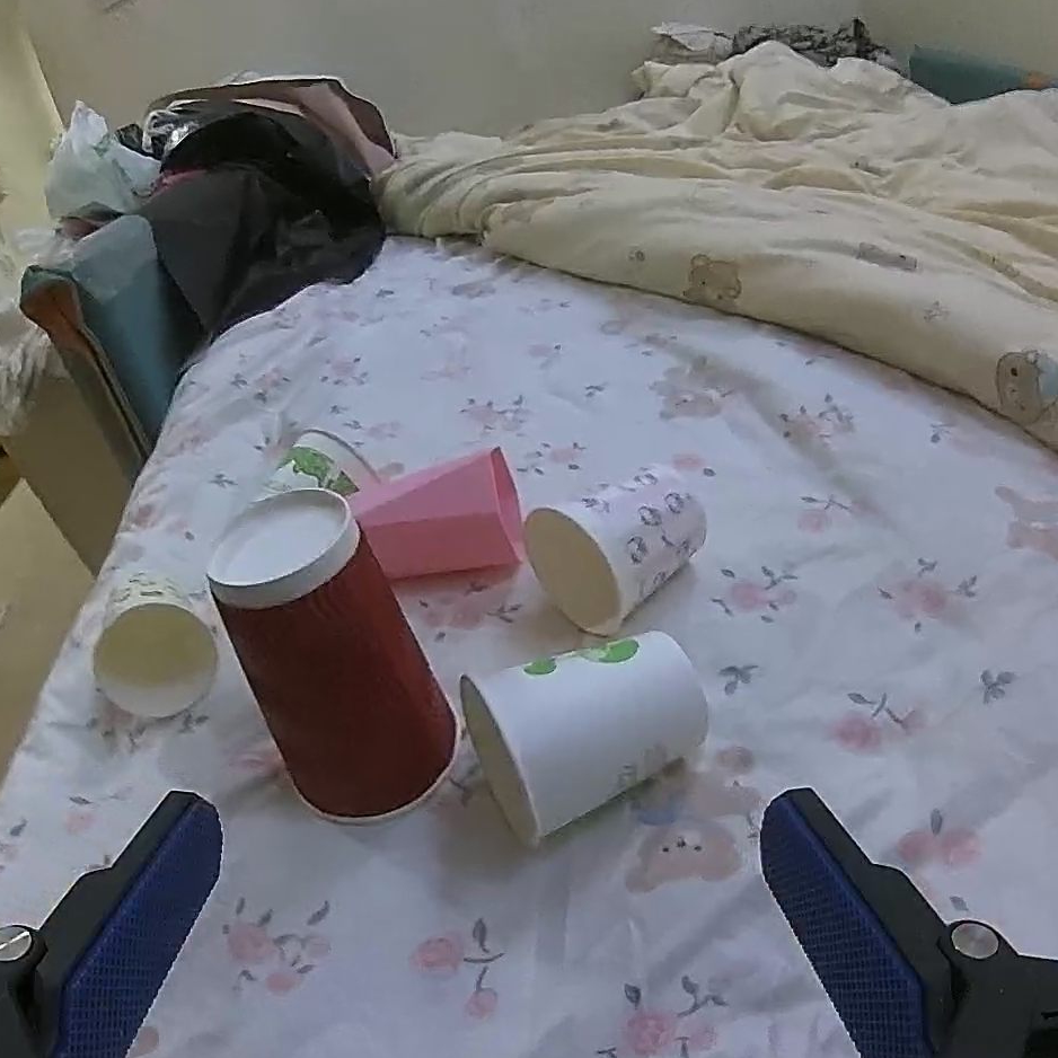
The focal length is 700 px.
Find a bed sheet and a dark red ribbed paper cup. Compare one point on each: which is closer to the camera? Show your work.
Bed sheet: at (583, 1047), depth ≈ 19.2 cm
Dark red ribbed paper cup: at (345, 686), depth ≈ 25.6 cm
Depths: 19.2 < 25.6
Closer to the camera: bed sheet
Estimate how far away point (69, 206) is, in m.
0.962
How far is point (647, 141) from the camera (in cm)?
79.3
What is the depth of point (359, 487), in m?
0.415
